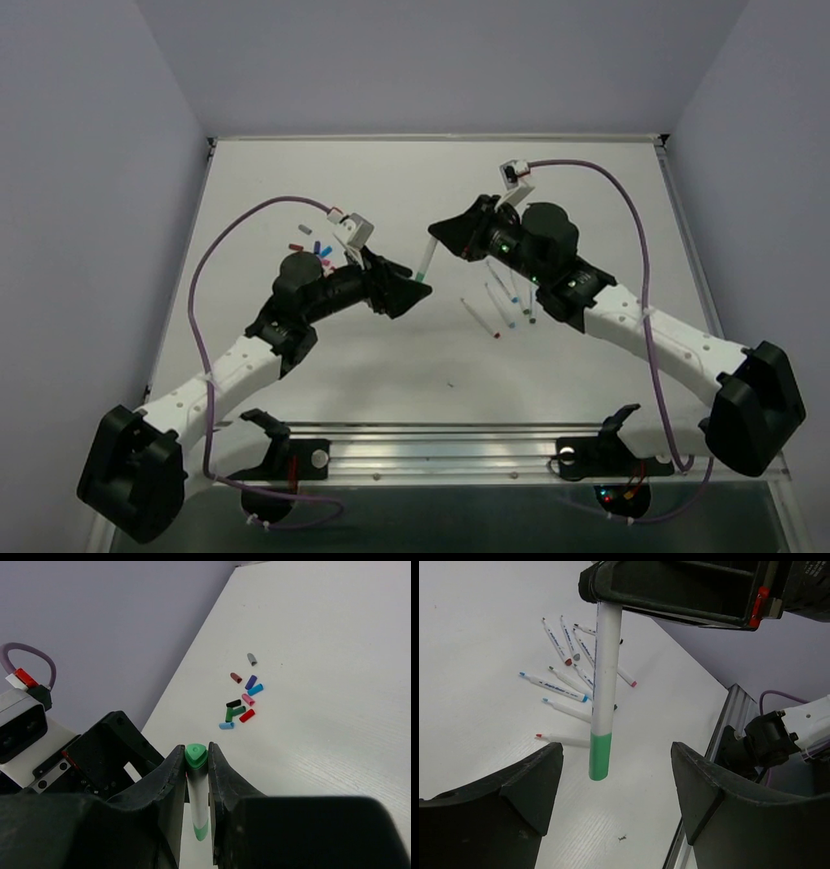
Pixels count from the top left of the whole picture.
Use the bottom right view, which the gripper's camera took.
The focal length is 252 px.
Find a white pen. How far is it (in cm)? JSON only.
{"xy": [604, 669], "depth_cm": 13.1}
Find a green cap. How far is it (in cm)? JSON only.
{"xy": [600, 757], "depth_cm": 14.7}
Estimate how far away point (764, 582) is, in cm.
12.8
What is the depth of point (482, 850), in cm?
6.7
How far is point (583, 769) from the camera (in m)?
0.36
